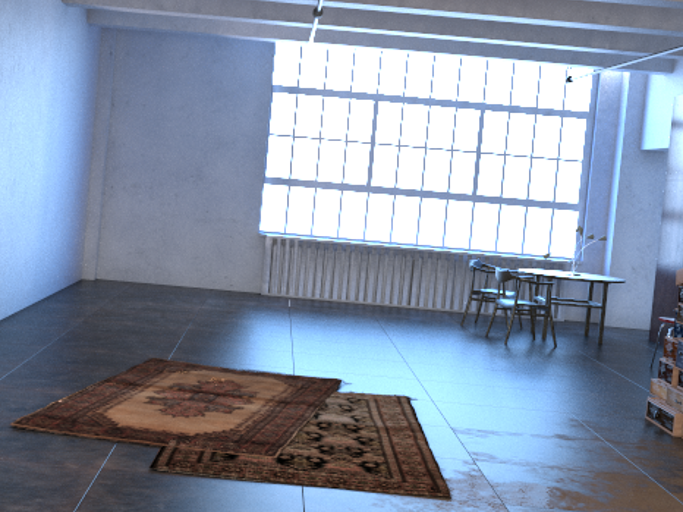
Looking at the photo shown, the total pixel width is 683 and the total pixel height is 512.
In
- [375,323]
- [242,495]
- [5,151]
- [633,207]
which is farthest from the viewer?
[633,207]

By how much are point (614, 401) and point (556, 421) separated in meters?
1.54

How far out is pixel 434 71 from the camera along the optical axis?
18720mm

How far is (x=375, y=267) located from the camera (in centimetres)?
1851

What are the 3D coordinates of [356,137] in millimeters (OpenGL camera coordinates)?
(213, 1709, -18718)

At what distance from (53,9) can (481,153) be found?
7.01 metres

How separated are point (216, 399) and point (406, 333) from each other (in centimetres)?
602

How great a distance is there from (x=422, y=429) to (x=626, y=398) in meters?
3.15

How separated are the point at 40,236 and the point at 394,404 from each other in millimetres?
6318

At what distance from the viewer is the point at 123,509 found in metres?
6.23

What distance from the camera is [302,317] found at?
15.9 meters

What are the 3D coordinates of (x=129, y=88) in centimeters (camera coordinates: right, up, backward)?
(-303, 239, -1841)

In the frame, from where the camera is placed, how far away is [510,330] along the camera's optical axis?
1663 centimetres

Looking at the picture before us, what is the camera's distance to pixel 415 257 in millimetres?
18502

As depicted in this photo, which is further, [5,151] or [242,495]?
[5,151]

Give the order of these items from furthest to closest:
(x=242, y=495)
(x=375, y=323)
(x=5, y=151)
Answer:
(x=375, y=323)
(x=5, y=151)
(x=242, y=495)

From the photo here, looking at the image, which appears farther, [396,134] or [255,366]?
[396,134]

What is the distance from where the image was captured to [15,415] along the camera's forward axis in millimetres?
8216

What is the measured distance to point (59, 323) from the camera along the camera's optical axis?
1308cm

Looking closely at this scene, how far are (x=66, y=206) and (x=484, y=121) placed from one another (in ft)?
20.3

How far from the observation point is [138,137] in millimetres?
18460

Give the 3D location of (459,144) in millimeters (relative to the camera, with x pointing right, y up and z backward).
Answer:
(1685, 1603, -18795)

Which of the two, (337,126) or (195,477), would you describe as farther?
(337,126)
